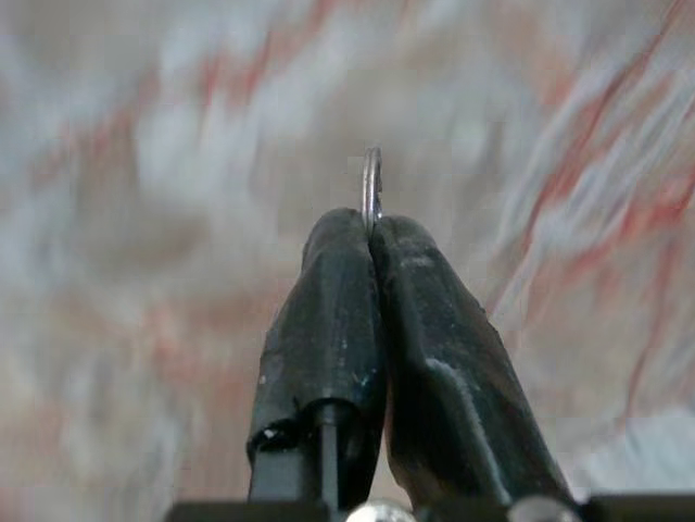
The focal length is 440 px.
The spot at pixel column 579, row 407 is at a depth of 48.5cm.
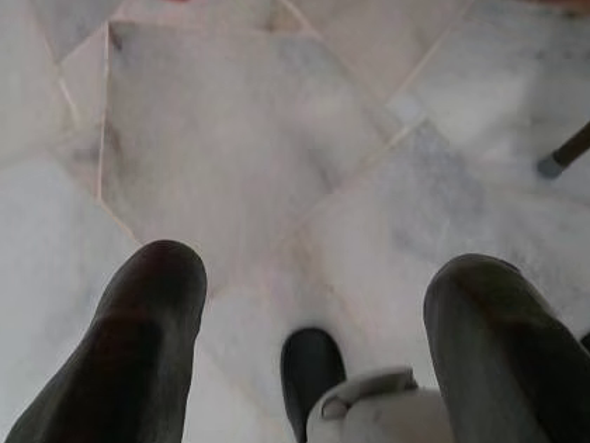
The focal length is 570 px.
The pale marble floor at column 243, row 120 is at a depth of 67.5cm.
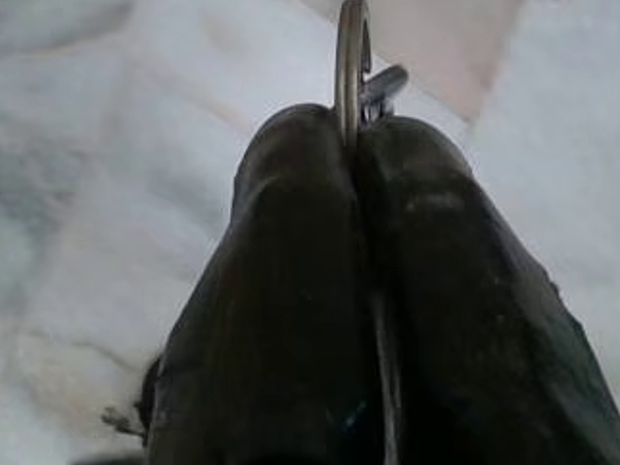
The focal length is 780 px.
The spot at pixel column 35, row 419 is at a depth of 66.3cm.
